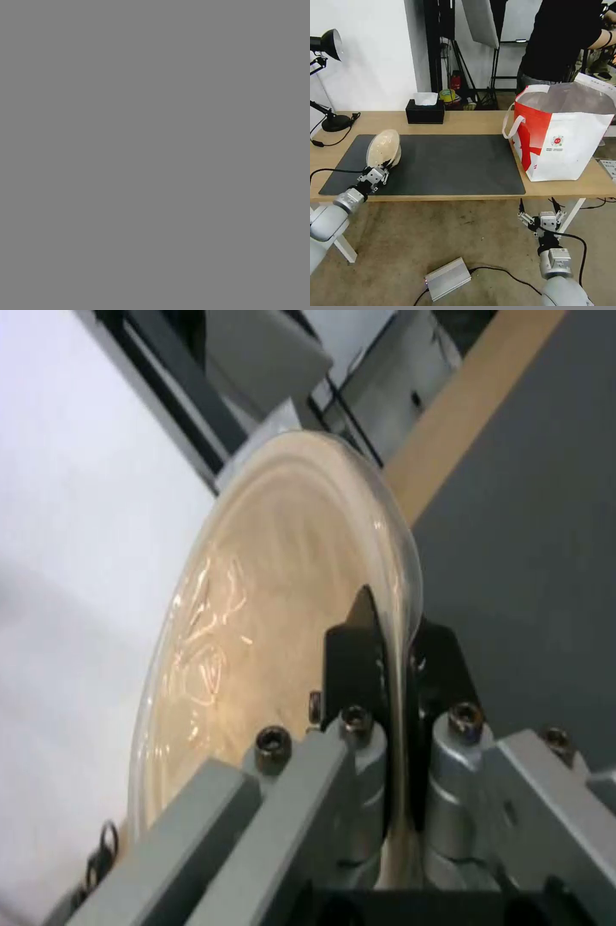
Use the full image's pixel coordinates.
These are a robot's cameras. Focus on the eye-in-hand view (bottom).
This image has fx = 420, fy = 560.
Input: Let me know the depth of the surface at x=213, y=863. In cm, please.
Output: 7.4
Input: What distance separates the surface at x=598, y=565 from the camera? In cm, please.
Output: 19.8
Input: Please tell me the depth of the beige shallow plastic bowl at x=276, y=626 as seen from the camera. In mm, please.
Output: 198
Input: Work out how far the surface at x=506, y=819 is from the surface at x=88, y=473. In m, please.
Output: 0.639
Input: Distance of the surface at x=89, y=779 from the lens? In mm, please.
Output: 634
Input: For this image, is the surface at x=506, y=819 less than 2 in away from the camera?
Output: No
